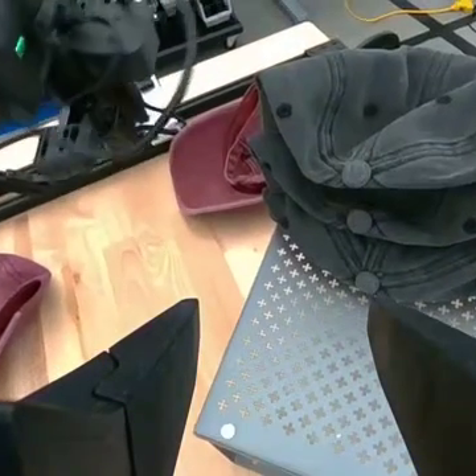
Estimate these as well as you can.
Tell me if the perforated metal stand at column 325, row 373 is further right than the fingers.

yep

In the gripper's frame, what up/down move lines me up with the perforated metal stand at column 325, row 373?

0.134 metres down

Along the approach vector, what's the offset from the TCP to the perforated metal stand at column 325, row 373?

around 0.148 metres

